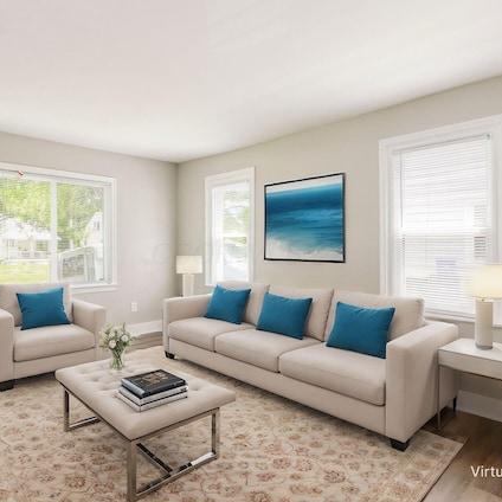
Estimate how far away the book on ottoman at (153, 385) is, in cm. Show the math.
Opposite edges: (120, 381), (186, 384)
True size ≈ 37.5 cm
Size in the image = sqrt((186 - 120)^2 + (384 - 381)^2) = 66 px
Focal length ≈ 380 px
Depth = focal length * true size / size in the image = 380 * 37.5 / 66 = 215.9 cm
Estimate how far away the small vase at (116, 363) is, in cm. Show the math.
Opposite edges: (116, 351), (117, 376)
True size ≈ 16.7 cm
Size in the image = sqrt((117 - 116)^2 + (376 - 351)^2) = 25 px
Depth = focal length * true size / size in the image = 380 * 16.7 / 25 = 253.8 cm
